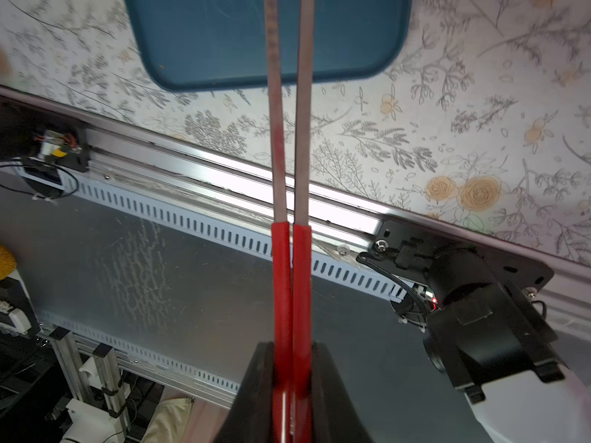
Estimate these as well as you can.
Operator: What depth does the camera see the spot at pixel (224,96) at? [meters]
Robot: 0.283 meters.
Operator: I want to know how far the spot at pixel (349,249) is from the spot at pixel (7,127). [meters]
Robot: Just about 0.476 meters.
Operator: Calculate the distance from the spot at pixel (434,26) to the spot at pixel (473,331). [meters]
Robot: It's about 0.243 meters.
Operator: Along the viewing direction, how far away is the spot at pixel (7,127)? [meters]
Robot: 0.307 meters or so.
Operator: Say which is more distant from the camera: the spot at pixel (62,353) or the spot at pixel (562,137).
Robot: The more distant is the spot at pixel (62,353).
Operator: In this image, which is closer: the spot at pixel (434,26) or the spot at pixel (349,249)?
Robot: The spot at pixel (434,26) is nearer.
